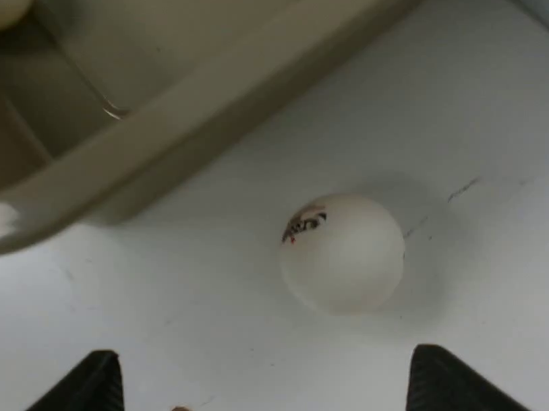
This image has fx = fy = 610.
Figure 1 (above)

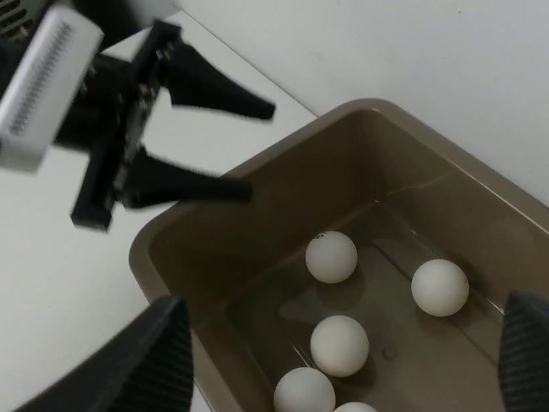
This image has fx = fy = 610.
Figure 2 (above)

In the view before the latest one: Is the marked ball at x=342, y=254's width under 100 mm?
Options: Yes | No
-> Yes
